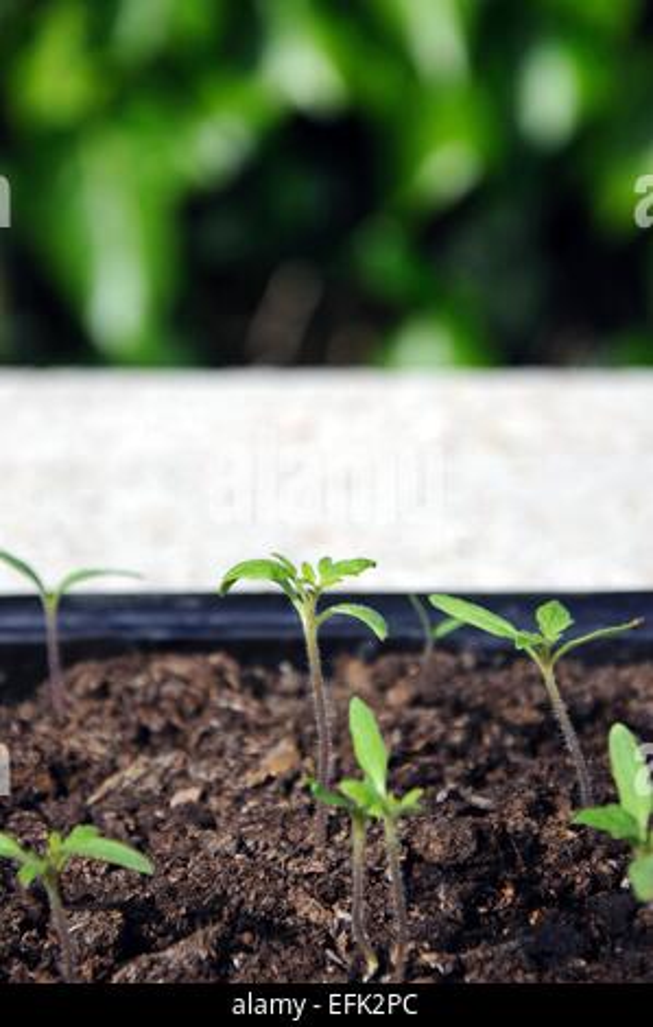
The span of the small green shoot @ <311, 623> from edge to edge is 3.1 cm.
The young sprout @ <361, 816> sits 51.2 cm from the camera.
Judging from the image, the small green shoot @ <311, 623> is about 5.3 cm long.
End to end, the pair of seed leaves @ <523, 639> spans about 4.1 cm.
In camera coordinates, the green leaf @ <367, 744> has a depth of 52.5 cm.
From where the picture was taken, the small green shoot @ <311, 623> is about 55.3 cm away.
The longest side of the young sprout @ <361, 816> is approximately 5.2 cm.
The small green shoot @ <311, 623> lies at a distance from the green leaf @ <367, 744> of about 3.7 cm.
